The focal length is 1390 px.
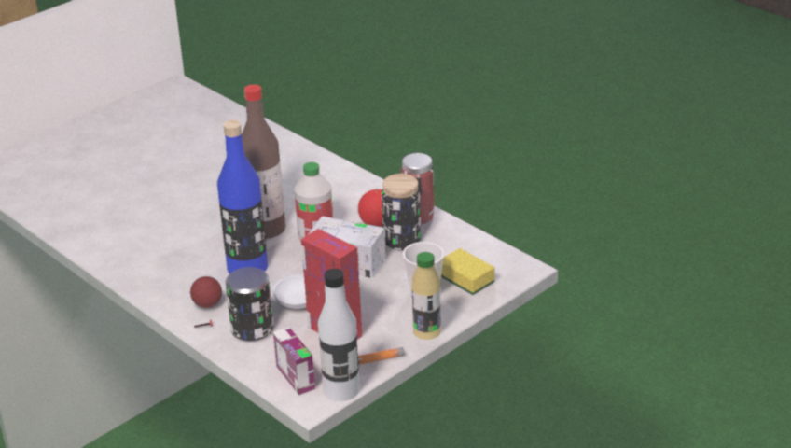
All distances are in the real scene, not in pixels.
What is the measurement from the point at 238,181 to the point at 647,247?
6.506 ft

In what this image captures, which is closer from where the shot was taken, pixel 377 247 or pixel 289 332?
pixel 289 332

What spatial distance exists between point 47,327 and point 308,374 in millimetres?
1201

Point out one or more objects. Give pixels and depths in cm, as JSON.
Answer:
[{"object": "can", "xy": [249, 303], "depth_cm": 233.5}, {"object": "ball", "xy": [205, 291], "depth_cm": 243.3}]

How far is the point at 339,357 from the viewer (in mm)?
2197

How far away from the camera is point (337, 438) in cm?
347.4

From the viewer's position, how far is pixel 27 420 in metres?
3.315

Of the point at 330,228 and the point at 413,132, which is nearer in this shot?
the point at 330,228

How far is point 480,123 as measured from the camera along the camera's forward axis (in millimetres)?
4782

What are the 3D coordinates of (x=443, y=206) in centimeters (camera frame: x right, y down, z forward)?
(15.0, -5.4, 435.0)

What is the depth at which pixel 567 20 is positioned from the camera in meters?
5.449

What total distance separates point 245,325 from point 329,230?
0.275 m

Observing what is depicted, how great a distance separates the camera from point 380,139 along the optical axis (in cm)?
471.2

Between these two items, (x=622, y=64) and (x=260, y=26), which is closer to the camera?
(x=622, y=64)

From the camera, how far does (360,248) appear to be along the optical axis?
2.500m

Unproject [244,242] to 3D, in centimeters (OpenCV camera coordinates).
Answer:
(-27.0, 3.3, 249.5)

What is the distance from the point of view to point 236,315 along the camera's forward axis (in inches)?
92.70

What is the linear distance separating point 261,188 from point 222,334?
0.319m
